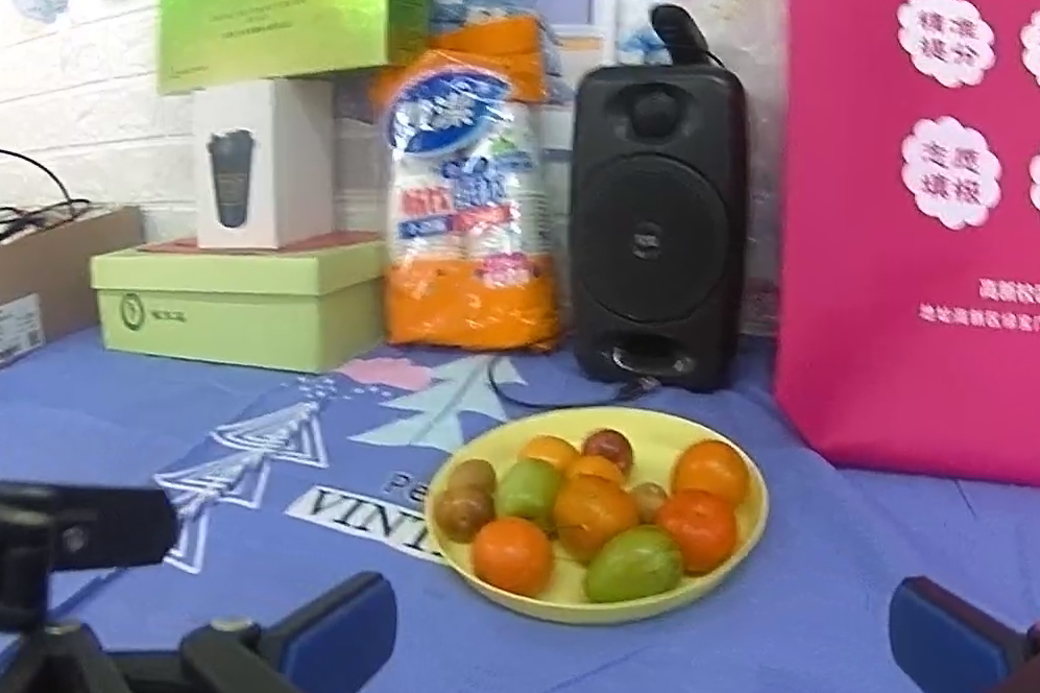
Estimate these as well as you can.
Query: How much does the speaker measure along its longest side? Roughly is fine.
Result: Around 0.22 metres
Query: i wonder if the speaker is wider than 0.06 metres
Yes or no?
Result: Yes
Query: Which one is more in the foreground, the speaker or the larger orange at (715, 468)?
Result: The larger orange
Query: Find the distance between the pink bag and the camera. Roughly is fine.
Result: Around 0.45 metres
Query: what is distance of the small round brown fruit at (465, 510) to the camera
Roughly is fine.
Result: Around 0.40 metres
